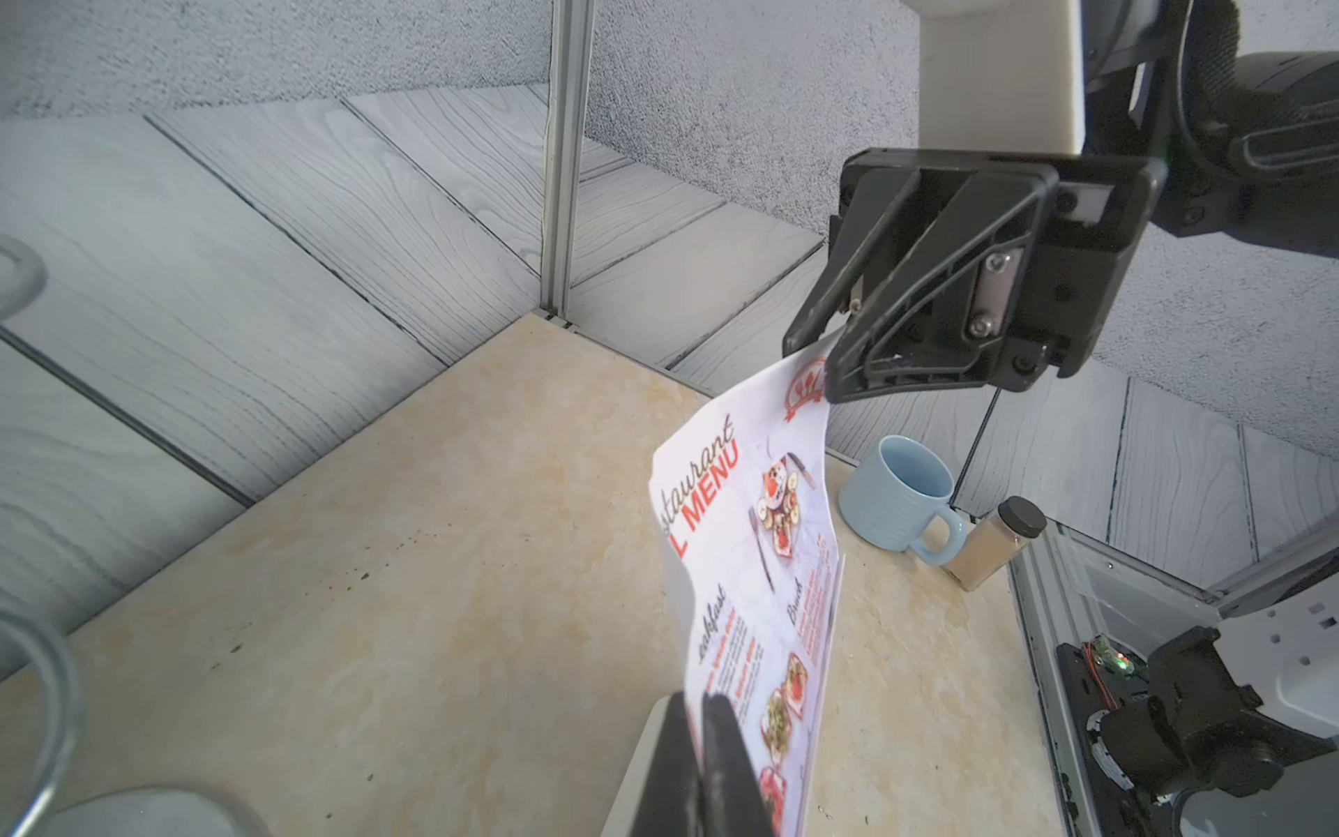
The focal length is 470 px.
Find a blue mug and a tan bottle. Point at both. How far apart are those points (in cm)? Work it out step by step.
Blue mug: at (895, 495), depth ≈ 48.6 cm
Tan bottle: at (1015, 521), depth ≈ 46.8 cm
Difference in the image plane ≈ 11.5 cm
Depth difference = 48.6 − 46.8 = 1.8 cm
Straight-line distance = √(difference in the image plane² + depth difference²) = √(11.5² + 1.8²) = 11.6 cm
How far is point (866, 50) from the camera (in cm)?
45.8
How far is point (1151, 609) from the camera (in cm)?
58.6
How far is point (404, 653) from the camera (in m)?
0.330
